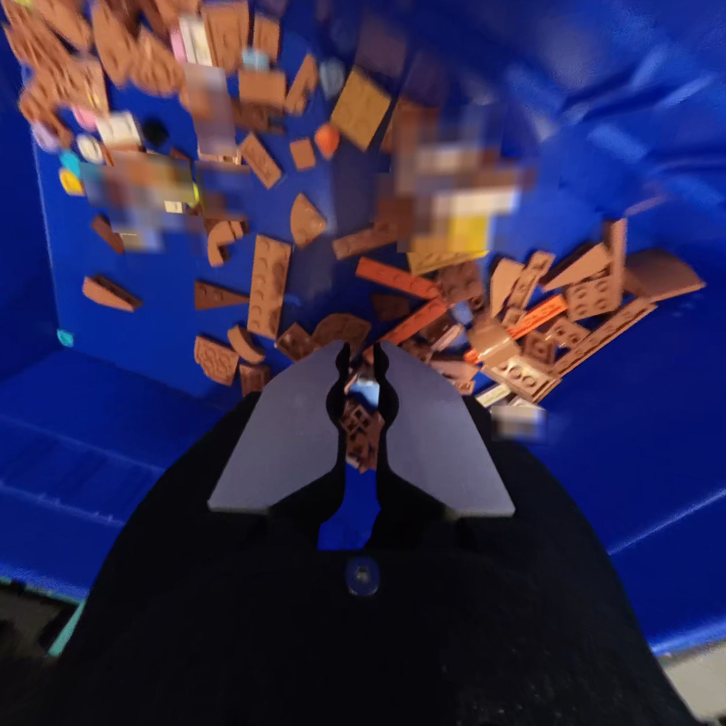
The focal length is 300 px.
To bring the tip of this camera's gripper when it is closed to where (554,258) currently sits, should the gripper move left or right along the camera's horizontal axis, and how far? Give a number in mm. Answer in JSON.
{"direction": "right", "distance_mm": 82}

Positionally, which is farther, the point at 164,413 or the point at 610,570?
the point at 164,413

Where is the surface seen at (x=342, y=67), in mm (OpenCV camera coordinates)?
(-7, -102, 105)

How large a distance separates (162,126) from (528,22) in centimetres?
13.1

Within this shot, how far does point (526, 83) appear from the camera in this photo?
0.067 m

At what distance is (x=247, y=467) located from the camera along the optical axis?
0.235 feet

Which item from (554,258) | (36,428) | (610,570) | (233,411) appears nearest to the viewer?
(610,570)

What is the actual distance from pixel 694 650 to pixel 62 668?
1.671 feet

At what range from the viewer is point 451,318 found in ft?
0.475

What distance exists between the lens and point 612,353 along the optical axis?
136 mm

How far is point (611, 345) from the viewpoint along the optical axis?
0.452 ft

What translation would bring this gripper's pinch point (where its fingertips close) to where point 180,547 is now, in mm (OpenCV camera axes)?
(-34, 43, -88)

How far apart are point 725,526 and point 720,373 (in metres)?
0.047

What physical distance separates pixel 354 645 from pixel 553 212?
148mm

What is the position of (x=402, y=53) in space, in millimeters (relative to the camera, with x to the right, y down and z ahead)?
(10, -83, 82)

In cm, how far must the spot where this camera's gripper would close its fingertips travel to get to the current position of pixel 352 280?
3.1

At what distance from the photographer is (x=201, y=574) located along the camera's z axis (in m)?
0.049

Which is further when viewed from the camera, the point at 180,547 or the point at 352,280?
the point at 352,280

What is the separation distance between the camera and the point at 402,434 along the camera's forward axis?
8.2 cm

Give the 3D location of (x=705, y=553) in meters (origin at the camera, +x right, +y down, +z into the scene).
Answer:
(0.100, 0.055, 0.089)

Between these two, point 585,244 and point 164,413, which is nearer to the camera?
point 585,244

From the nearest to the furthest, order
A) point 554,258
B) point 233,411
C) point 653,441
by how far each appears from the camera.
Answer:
point 233,411, point 653,441, point 554,258

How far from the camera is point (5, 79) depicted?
0.112 meters

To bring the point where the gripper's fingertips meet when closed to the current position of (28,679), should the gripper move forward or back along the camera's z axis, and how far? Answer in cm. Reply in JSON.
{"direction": "forward", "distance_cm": 8.4}

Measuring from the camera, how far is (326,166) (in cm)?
12.1

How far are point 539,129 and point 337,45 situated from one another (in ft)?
0.223

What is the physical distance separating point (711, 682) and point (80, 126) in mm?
700
